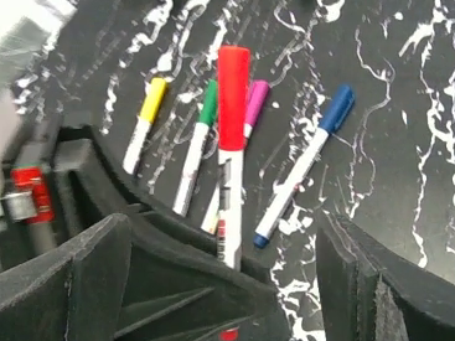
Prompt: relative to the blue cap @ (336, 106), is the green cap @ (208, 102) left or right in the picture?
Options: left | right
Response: left

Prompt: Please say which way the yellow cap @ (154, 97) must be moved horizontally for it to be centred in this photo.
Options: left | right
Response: right

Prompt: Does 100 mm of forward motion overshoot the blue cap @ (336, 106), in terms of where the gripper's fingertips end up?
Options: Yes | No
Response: No

